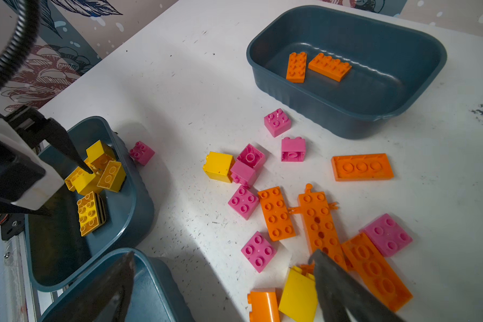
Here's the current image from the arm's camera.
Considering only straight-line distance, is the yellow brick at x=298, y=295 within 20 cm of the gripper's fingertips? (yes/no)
yes
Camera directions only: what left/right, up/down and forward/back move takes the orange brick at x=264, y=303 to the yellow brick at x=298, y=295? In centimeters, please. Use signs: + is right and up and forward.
(3.2, 1.4, -0.8)
